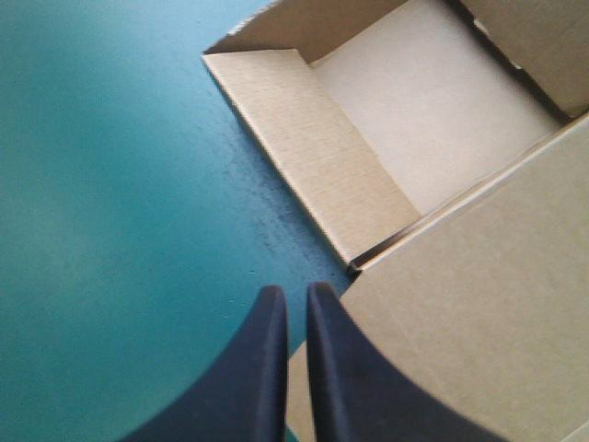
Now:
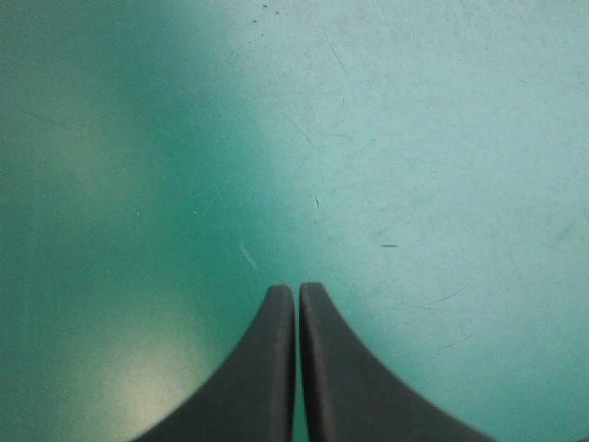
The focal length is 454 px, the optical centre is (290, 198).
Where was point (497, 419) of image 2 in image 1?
out of view
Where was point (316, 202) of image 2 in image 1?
out of view
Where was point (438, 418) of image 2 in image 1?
on the gripper
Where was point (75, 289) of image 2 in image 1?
out of view
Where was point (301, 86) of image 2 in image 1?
hidden
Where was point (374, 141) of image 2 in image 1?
hidden
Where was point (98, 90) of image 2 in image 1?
[104, 408]
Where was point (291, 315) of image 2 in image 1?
on the gripper
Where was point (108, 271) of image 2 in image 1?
out of view
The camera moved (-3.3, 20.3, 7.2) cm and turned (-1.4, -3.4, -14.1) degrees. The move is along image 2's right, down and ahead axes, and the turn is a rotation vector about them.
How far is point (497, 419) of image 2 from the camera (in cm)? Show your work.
Match in image 1: out of view, so can't triangulate
Depth ≈ 24.8 cm
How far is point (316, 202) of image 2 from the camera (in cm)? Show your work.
Match in image 1: out of view, so can't triangulate
Depth ≈ 28.9 cm
